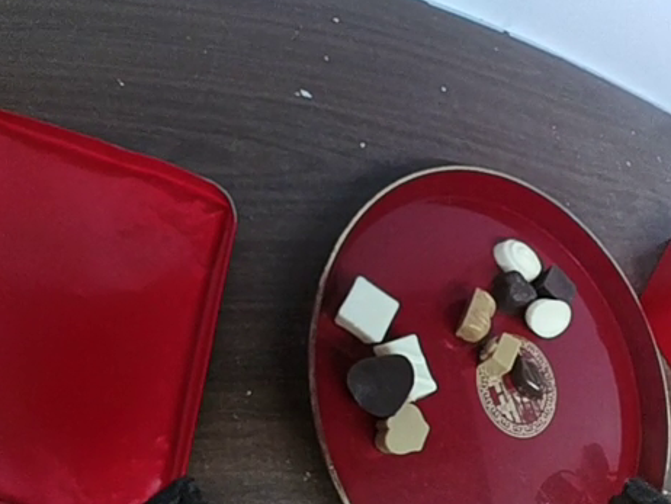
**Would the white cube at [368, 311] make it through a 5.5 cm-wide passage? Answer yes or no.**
yes

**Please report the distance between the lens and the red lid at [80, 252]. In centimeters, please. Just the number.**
20.4

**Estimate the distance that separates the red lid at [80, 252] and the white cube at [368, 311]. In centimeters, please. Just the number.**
15.2

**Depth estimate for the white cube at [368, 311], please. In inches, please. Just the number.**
10.0

